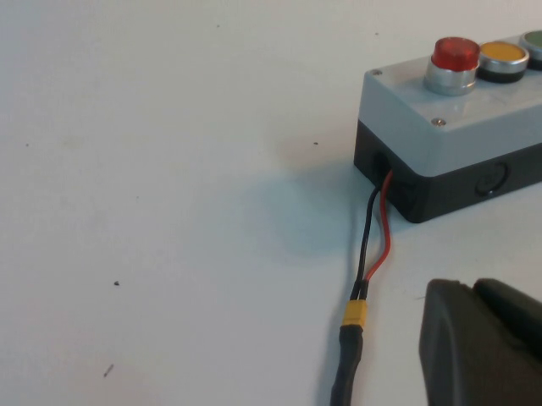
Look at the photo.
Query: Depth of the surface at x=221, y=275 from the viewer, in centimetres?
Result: 28.2 centimetres, roughly.
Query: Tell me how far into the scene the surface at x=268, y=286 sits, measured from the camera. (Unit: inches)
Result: Looks like 10.8 inches.
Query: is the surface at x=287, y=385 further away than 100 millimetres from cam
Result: yes
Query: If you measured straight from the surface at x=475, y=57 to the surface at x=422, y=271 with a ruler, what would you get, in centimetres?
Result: About 11.8 centimetres apart.
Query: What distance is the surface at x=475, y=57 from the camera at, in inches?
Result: 10.8 inches or so.
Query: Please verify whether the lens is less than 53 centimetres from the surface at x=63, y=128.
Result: yes
